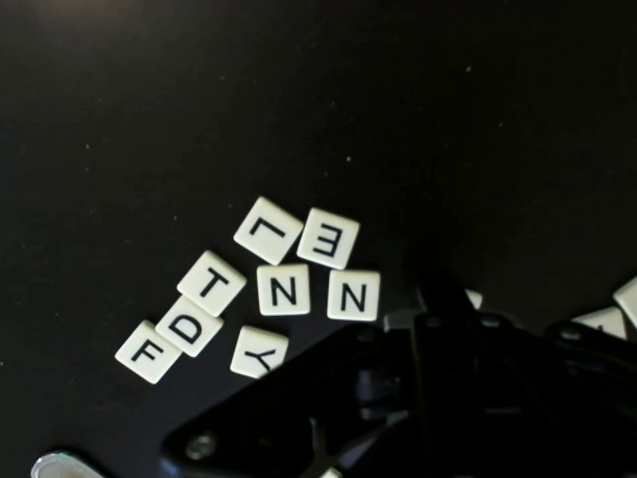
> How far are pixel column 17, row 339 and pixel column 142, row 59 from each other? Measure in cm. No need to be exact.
11 cm
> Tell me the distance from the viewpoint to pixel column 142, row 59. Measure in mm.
163 mm
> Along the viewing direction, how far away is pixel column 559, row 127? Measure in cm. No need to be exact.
16 cm
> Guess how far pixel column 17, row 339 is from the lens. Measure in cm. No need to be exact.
19 cm
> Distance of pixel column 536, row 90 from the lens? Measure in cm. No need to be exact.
16 cm
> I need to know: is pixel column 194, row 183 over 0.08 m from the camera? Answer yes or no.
Yes
